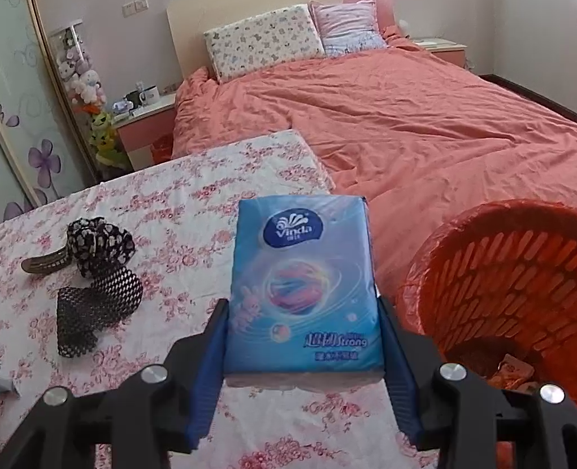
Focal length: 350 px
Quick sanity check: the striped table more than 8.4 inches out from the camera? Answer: Not visible
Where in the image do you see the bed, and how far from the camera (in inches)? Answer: (420,127), 40.2 inches
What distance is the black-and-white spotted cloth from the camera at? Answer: Around 12.2 inches
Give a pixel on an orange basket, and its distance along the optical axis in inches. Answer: (550,285), 12.8 inches
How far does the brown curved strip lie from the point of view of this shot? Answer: Around 13.8 inches
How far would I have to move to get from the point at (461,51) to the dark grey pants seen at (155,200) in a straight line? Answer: No dark grey pants in this image
